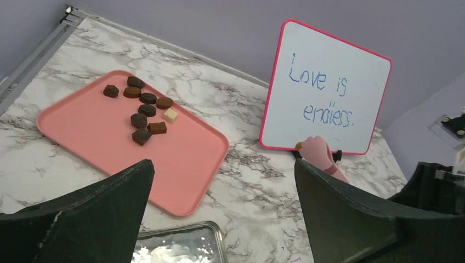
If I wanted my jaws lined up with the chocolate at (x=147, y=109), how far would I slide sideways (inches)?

6.6 inches left.

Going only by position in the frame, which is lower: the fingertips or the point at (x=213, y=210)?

The point at (x=213, y=210).

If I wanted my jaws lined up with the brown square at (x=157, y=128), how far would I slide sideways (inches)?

5.7 inches left.

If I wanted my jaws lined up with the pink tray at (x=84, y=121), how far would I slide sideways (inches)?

10.3 inches left.

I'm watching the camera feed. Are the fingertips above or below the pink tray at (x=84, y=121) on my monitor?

Below.

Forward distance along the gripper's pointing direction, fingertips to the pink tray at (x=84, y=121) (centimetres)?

21.0 centimetres.

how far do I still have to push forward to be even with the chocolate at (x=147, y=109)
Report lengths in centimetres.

27.2 centimetres.

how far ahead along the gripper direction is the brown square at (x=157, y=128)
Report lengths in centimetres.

23.1 centimetres.

